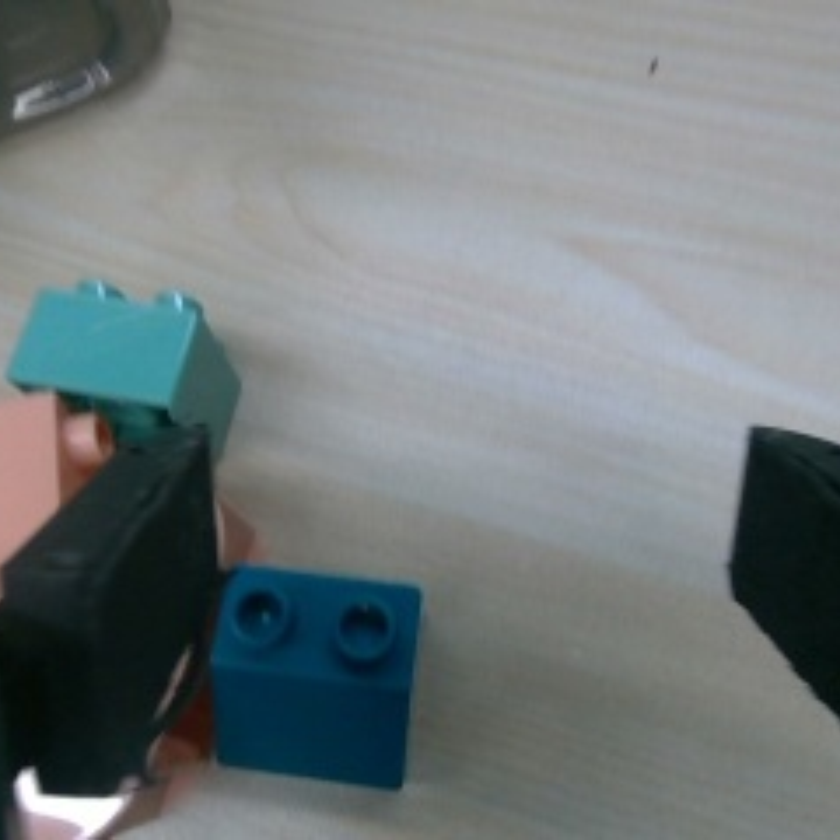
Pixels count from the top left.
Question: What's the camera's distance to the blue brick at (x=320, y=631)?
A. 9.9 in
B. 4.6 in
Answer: B. 4.6 in

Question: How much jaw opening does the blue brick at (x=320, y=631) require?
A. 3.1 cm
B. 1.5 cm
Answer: A. 3.1 cm

